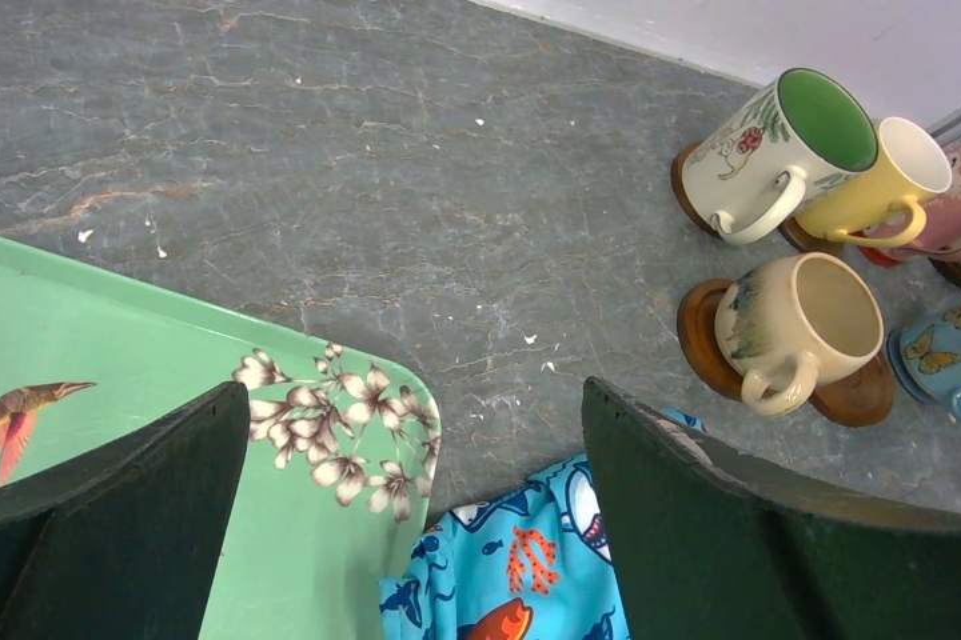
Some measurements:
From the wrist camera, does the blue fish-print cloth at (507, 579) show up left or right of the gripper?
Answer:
right
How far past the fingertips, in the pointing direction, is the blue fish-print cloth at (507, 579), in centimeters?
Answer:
1.7 cm
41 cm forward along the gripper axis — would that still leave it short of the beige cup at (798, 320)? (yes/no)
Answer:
no
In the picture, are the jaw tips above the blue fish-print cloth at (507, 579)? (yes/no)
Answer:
yes
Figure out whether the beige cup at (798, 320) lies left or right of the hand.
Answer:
right
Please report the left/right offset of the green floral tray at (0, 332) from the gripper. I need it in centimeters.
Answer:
23.7 cm to the left
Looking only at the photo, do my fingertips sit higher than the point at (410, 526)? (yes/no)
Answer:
yes
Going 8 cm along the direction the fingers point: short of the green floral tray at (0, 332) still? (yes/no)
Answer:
yes
